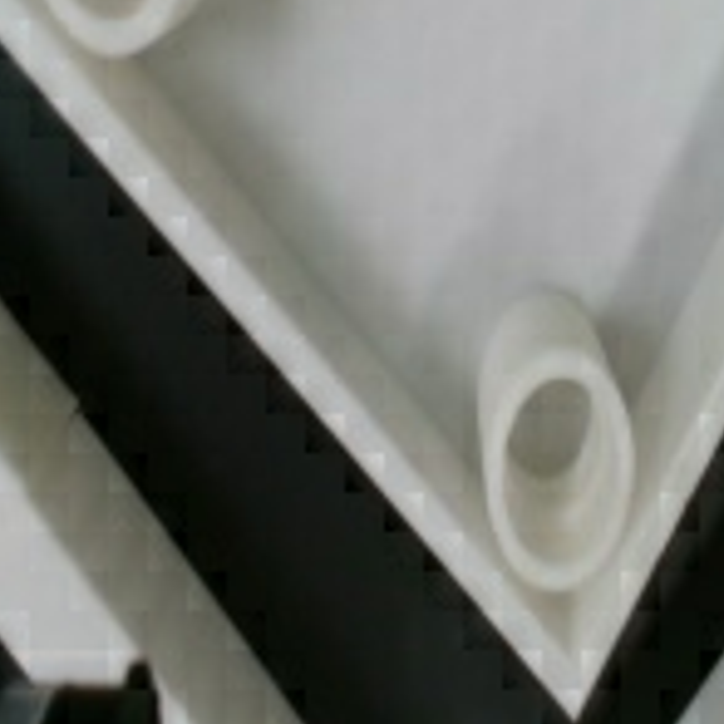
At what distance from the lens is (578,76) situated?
0.178 m

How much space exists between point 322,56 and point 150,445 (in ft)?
0.234

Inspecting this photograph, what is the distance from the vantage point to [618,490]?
6.64 inches

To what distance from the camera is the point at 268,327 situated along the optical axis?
166 mm

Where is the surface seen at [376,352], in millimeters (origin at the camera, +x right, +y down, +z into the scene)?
(4, -1, 192)

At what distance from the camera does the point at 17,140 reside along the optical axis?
0.190m

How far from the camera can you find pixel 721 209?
180mm

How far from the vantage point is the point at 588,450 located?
0.186 metres

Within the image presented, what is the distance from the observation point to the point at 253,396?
19.8cm

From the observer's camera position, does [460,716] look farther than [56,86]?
Yes

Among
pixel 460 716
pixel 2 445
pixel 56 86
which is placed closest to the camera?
pixel 56 86

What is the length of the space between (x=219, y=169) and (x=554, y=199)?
0.079 meters

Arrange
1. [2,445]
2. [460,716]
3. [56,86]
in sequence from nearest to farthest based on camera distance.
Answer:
[56,86]
[2,445]
[460,716]

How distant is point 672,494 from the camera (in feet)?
0.554

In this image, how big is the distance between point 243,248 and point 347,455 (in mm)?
46

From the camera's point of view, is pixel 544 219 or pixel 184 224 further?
pixel 544 219

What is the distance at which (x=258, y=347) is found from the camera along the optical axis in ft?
0.643

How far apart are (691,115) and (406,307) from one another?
7.3 centimetres

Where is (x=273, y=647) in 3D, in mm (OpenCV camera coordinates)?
(-23, 43, 211)

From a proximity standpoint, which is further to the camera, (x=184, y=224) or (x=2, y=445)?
(x=2, y=445)

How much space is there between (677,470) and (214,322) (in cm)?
11.1

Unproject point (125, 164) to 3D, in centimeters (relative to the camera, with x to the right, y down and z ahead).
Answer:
(-4.7, -2.2, 16.2)
